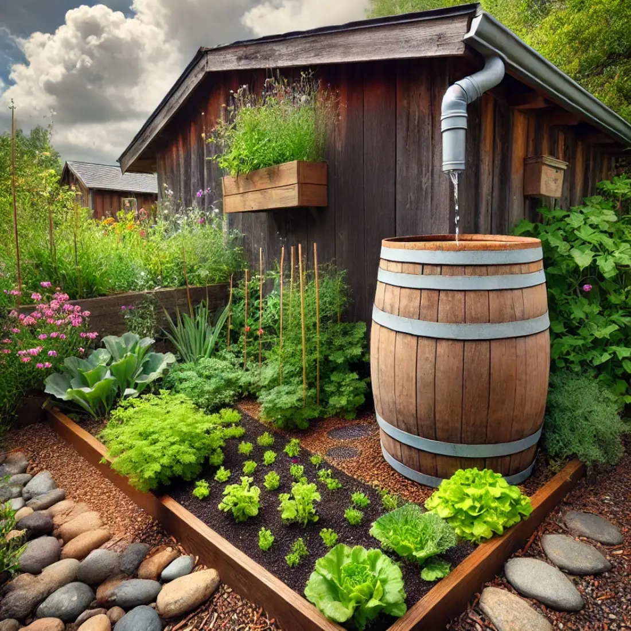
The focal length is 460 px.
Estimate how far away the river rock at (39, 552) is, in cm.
219.3
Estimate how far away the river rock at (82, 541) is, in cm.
226.2
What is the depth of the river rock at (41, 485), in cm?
277.0
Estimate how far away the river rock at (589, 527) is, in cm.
225.2
